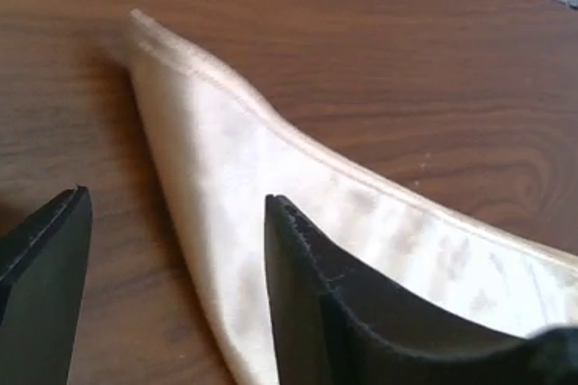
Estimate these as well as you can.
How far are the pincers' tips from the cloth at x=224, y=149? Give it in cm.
5.7 centimeters
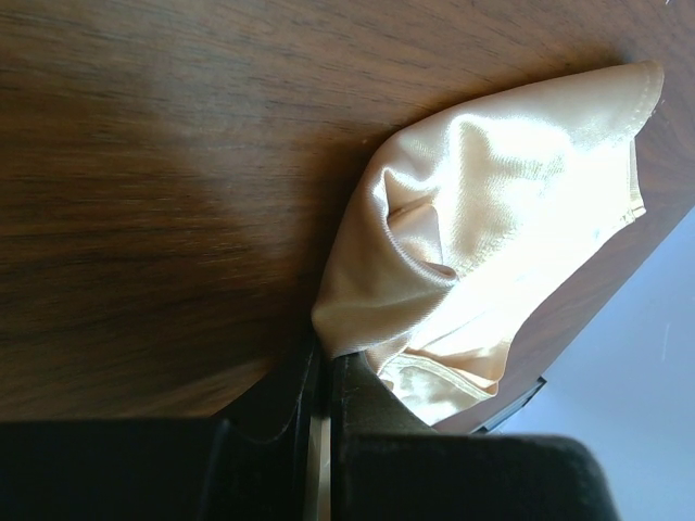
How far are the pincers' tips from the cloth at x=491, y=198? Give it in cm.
7.1 centimeters
